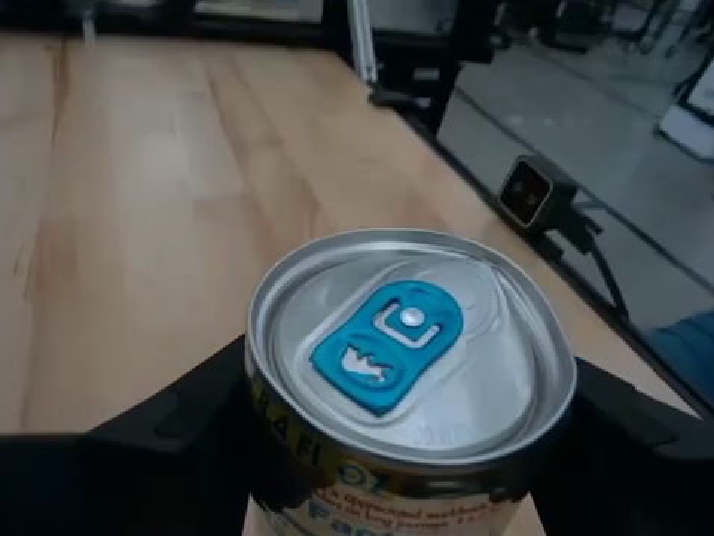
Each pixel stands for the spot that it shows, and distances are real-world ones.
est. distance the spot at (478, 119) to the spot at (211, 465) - 3145 mm
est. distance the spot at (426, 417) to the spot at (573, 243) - 335 mm
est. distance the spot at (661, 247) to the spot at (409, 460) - 2519 mm
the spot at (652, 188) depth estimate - 2689 mm
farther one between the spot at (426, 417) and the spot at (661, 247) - the spot at (661, 247)
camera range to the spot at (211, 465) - 65 mm
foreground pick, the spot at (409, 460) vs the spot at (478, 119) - the spot at (409, 460)
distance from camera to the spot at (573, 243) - 365 mm
